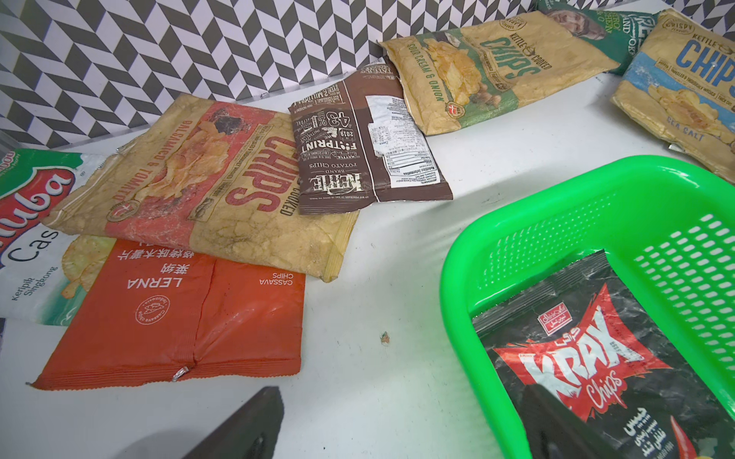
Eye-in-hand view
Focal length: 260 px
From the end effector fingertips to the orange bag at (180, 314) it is 221 millimeters.
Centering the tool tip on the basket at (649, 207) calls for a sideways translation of 236 millimeters to the right.
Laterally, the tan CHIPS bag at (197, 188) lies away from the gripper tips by 195 millimeters to the left.
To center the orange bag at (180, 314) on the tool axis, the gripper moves 180 millimeters to the left and 65 millimeters down.
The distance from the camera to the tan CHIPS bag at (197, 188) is 264 millimeters.
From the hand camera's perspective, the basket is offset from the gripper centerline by 11 millimeters up.
